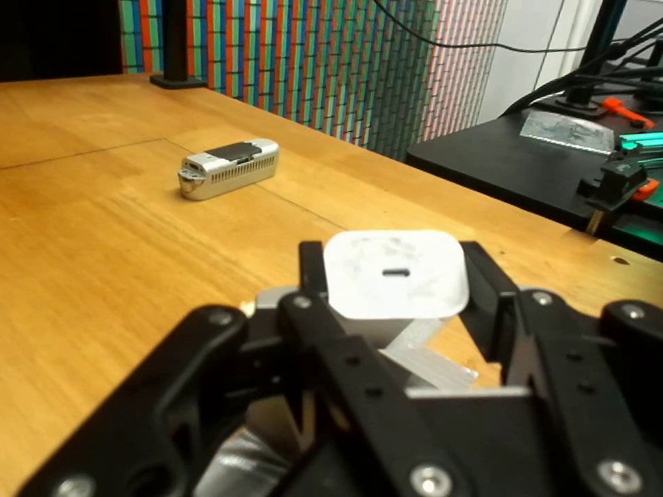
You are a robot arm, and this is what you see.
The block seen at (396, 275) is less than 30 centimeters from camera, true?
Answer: Yes.
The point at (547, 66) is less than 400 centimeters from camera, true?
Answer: Yes.
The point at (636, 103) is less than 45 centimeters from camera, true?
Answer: No.
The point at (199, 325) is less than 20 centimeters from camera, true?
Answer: Yes.
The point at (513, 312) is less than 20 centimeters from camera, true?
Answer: Yes.
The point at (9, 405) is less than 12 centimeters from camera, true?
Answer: No.
